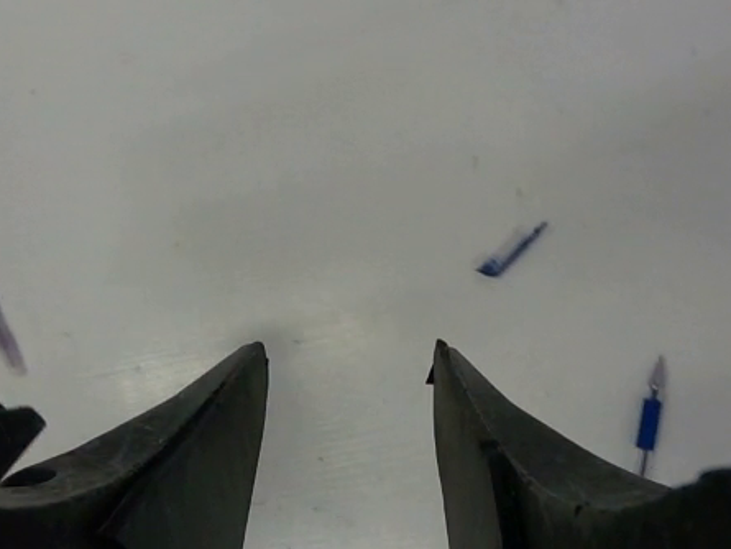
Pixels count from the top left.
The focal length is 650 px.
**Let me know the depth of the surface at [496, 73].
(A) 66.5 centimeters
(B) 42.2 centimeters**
(B)

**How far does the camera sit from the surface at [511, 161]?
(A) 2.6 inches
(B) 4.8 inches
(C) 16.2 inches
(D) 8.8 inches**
(C)

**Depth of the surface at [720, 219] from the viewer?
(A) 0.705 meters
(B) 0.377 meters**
(B)

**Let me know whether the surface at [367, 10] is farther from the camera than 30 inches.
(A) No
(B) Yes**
(A)

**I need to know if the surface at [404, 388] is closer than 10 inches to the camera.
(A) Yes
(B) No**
(B)

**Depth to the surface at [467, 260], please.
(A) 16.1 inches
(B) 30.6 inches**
(A)

